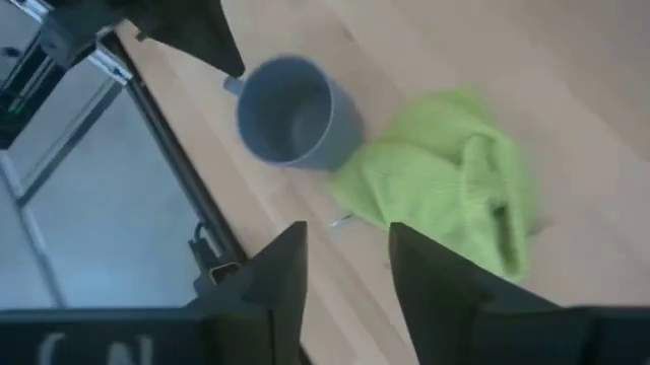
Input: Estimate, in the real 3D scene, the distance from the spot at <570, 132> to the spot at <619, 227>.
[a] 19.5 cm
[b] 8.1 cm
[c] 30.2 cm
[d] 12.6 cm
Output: b
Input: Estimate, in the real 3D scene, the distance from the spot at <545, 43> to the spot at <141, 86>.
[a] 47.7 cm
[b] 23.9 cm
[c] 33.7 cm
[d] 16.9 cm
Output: a
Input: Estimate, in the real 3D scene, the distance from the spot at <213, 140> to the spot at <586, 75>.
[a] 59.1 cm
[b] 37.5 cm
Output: b
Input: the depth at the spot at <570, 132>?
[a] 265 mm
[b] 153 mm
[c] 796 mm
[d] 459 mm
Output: a
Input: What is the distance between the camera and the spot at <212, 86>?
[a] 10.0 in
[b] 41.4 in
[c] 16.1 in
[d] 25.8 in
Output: c
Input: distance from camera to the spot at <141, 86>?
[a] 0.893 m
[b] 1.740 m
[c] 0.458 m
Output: c
